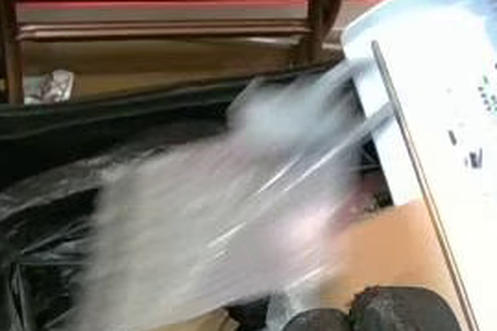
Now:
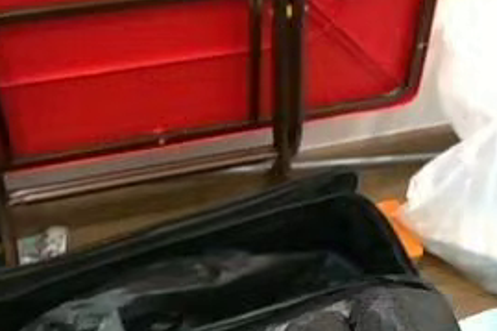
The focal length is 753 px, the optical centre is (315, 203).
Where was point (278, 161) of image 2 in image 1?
[307, 38]
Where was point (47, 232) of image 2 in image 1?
[53, 74]
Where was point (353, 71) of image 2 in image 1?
out of view
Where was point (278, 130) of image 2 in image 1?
[313, 4]
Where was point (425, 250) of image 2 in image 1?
hidden
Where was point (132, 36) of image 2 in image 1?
out of view
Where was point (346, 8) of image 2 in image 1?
out of view
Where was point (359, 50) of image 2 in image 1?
out of view
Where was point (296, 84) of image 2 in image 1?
out of view
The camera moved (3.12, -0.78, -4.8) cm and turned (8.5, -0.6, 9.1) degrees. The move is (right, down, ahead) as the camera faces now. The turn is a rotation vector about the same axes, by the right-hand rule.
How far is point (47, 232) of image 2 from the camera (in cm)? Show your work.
Match in image 1: (53, 74)
Lens distortion: small
Corrected for the turn = (53, 74) rotated by (-8.5, 0.6, -9.1) degrees = (56, 228)
Shift in x = 56 − 47 = 9 px, too small to triangulate
Estimated depth ≈ 113.8 cm
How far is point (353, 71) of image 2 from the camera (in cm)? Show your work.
Match in image 1: out of view, so can't triangulate
Estimated depth ≈ 106.2 cm
